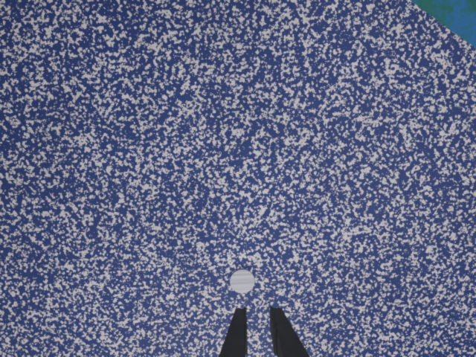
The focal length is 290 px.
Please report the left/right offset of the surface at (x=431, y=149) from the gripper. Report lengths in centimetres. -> right: 13.4
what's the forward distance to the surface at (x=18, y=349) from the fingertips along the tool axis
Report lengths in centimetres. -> 6.6
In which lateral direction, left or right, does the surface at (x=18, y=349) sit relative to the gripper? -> left
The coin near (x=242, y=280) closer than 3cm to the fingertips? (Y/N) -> N
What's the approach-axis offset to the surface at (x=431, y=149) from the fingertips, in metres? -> 0.068
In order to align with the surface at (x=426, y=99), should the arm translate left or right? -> right
